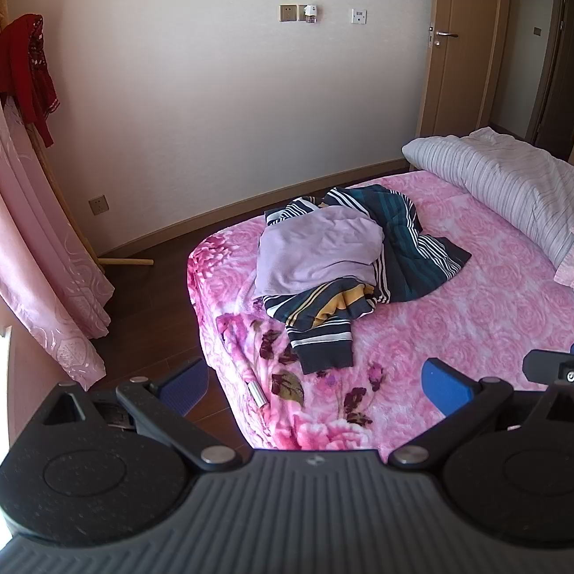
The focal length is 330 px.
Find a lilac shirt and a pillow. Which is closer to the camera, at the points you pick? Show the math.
Lilac shirt: at (306, 252), depth ~ 67.9 cm
Pillow: at (544, 196), depth ~ 79.5 cm
Comparison: 67.9 < 79.5
Closer to the camera: lilac shirt
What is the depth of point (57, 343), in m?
0.776
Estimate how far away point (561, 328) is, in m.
0.659
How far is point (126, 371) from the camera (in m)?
1.163
